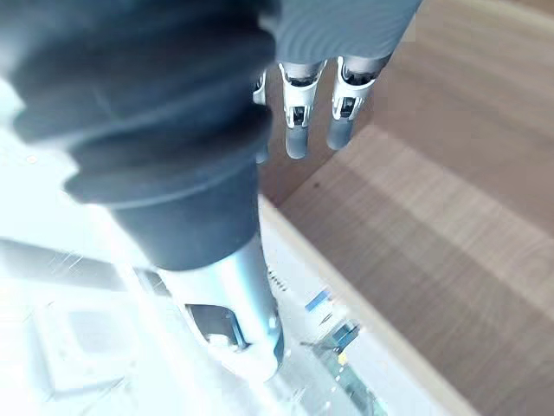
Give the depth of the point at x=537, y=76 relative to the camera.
0.299 m
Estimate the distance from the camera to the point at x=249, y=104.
0.076 m
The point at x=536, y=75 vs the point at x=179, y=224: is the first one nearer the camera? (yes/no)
no
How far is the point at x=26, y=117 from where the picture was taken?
0.046 m
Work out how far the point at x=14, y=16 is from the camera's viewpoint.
0.043 m
